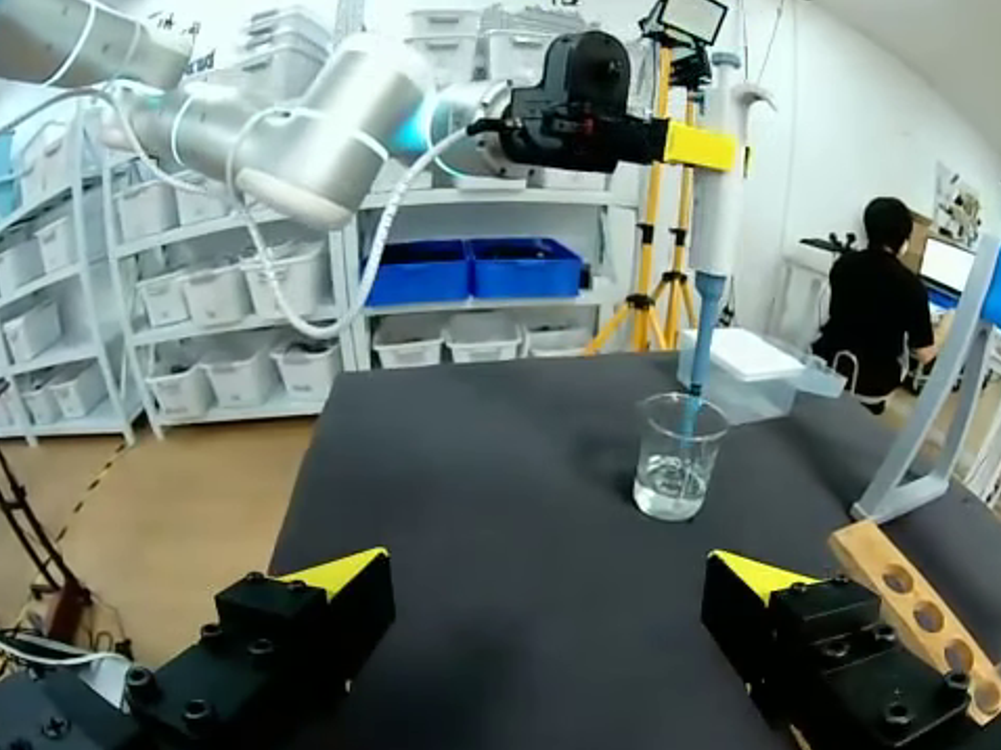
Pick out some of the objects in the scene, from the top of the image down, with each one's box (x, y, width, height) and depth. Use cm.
white plastic bin: [484, 31, 71, 55]; 127.9 cm
white plastic bin: [406, 34, 71, 52]; 126.5 cm
yellow tripod: [586, 46, 86, 310]; 170.0 cm
yellow tripod: [653, 90, 42, 258]; 190.8 cm
blue plastic bin: [467, 239, 117, 61]; 158.1 cm
blue plastic bin: [369, 239, 100, 67]; 150.4 cm
white plastic bin: [241, 243, 90, 75]; 136.4 cm
white plastic bin: [180, 264, 69, 63]; 132.7 cm
white plastic bin: [444, 312, 80, 50]; 187.5 cm
white plastic bin: [373, 314, 71, 55]; 185.9 cm
white plastic bin: [201, 339, 78, 70]; 155.4 cm
white plastic bin: [272, 341, 69, 61]; 165.1 cm
white plastic bin: [147, 348, 67, 71]; 142.6 cm
clear glass beaker: [632, 392, 97, 130]; 32.5 cm

